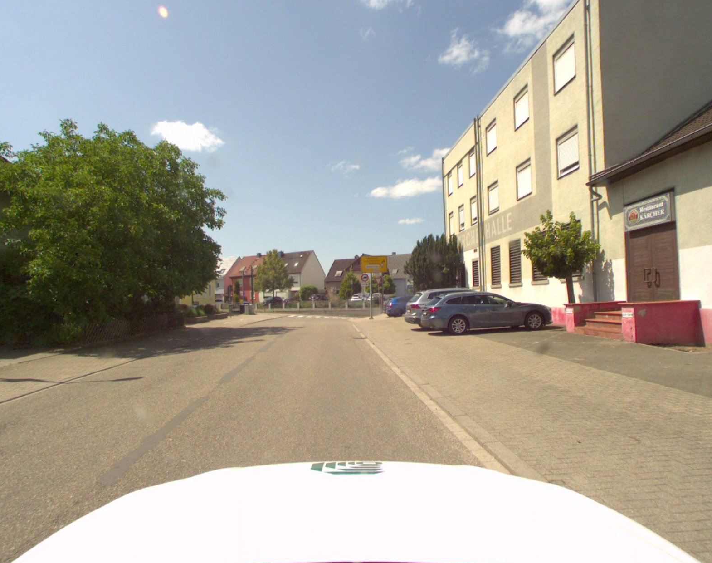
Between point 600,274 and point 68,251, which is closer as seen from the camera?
point 68,251

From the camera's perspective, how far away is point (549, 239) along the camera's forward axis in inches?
581

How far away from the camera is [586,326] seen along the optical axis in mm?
13249

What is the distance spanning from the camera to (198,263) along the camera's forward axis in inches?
852

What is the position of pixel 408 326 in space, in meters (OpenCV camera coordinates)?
(2.43, 2.11, 20.75)

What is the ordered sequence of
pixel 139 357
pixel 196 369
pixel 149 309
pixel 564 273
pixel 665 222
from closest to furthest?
pixel 196 369
pixel 665 222
pixel 139 357
pixel 564 273
pixel 149 309

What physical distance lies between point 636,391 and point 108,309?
17461 millimetres

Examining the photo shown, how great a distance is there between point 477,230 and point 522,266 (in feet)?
21.1

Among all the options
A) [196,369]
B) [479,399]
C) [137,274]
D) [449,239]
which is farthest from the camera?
[449,239]

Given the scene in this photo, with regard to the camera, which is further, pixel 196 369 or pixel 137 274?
pixel 137 274

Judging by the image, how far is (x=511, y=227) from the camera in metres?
21.9

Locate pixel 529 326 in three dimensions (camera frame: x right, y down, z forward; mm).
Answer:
(6099, 1595, 15714)

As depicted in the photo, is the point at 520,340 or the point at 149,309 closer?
the point at 520,340

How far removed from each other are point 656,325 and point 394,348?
21.4 ft

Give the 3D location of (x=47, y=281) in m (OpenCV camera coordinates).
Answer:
(-10.42, 0.03, 14.47)

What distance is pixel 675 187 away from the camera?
465 inches

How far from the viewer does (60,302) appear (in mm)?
14810

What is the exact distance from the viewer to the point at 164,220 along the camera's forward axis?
63.4 ft

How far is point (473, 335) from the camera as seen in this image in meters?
15.0

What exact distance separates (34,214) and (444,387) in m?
14.8

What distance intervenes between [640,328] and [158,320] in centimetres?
2044

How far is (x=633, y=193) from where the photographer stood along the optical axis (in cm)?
1343

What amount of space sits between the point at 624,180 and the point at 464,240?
15528mm
